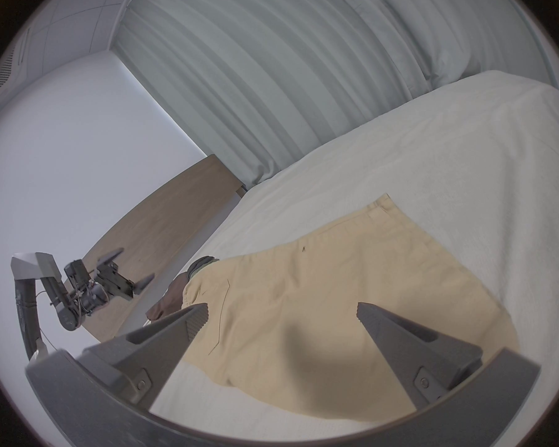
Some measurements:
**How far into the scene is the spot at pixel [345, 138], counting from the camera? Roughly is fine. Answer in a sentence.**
The spot at pixel [345, 138] has a depth from the camera of 0.73 meters.

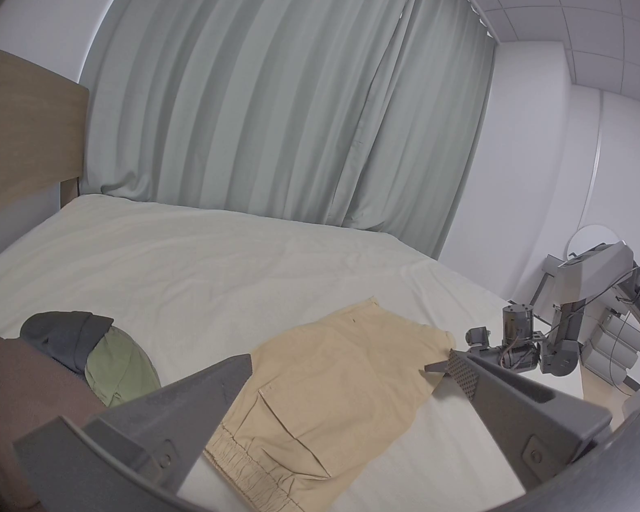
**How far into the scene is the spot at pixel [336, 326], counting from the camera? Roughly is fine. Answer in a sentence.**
The spot at pixel [336, 326] has a depth from the camera of 0.39 meters.

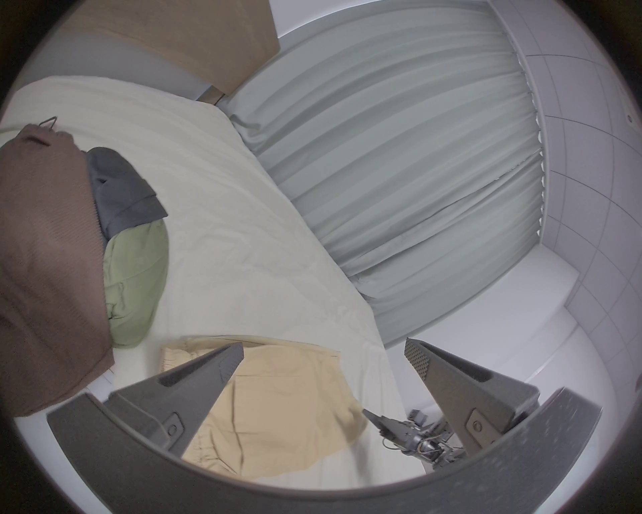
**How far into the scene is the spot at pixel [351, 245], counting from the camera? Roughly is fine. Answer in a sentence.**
The spot at pixel [351, 245] has a depth from the camera of 1.30 meters.

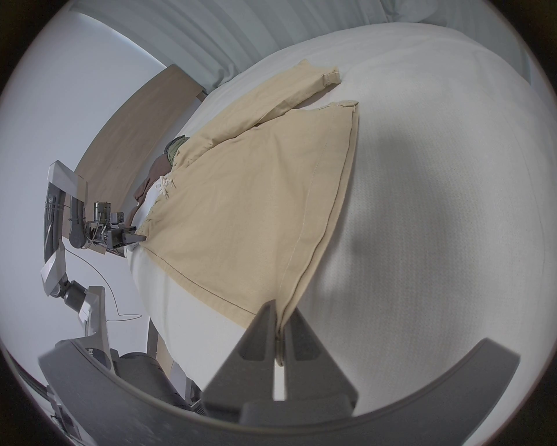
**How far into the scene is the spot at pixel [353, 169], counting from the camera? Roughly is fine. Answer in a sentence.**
The spot at pixel [353, 169] has a depth from the camera of 0.11 meters.

